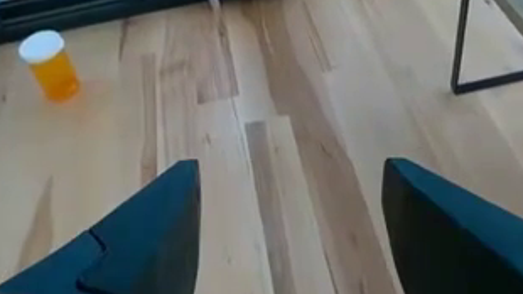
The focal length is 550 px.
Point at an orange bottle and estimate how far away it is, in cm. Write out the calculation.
Pixel: (44, 53)
Edge pixels: (33, 34), (72, 95)
Size in pixels = sqrt((72 - 33)^2 + (95 - 34)^2) = 72 px
True size: about 7.6 cm
Depth = focal length * true size / size in pixels = 550 * 7.6 / 72 = 58.1 cm
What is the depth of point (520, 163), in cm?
45.2
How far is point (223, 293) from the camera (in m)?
0.411
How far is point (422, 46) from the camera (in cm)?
57.1
